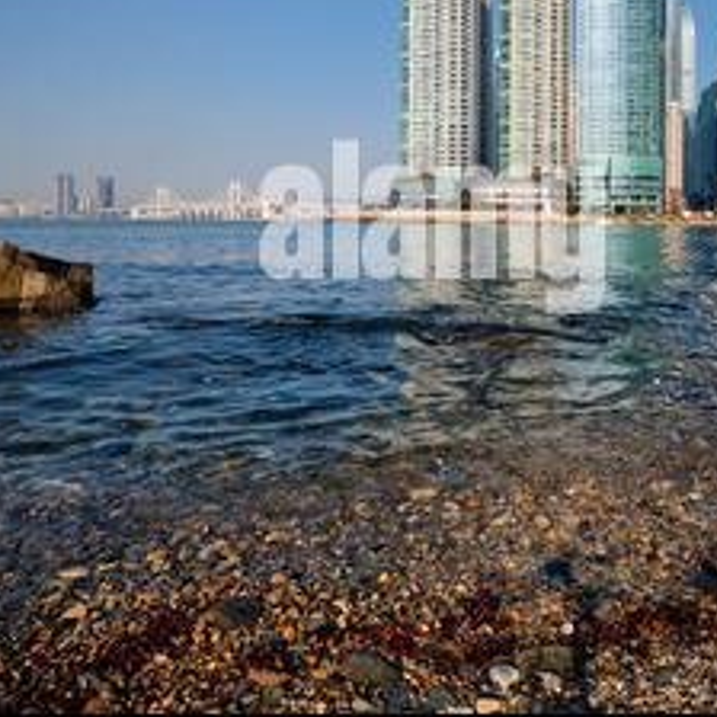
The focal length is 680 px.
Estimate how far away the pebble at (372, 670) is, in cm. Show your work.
Opposite edges: (342, 666), (400, 671)
Physical size ≈ 28.8 cm
Size in the image = √((400 − 342)² + (671 − 666)²) = 58 px
Distance from the camera = focal length × physical size / size in the image = 680 × 28.8 / 58 = 337.7 cm
